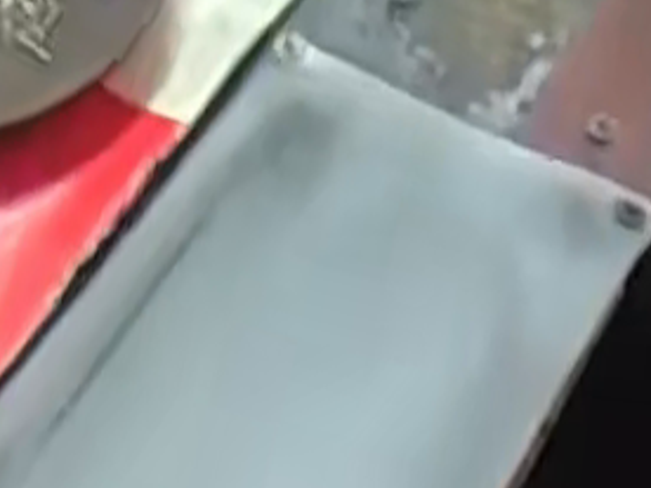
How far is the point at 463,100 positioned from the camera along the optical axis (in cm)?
36.4

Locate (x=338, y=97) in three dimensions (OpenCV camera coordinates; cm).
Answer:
(0.3, -3.3, 35.9)

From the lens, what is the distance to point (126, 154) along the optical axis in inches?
13.82

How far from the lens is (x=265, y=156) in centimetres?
35.3

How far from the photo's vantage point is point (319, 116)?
35.7 centimetres

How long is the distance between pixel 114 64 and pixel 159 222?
0.04 m

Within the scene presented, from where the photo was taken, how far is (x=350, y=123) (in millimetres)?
356

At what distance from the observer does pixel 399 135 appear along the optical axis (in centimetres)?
35.7

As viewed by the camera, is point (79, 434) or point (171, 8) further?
point (171, 8)

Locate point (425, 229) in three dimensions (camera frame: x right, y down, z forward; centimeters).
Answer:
(2.2, -0.3, 34.9)

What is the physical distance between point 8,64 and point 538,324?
131mm

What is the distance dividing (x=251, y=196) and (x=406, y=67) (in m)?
0.06

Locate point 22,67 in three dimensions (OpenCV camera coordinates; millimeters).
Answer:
(-69, -40, 359)

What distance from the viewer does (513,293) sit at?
34.5 cm

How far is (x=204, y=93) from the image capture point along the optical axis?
365 millimetres

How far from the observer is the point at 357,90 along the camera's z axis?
0.36 m

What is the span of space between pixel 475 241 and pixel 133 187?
0.07m

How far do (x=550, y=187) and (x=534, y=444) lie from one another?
2.32 inches
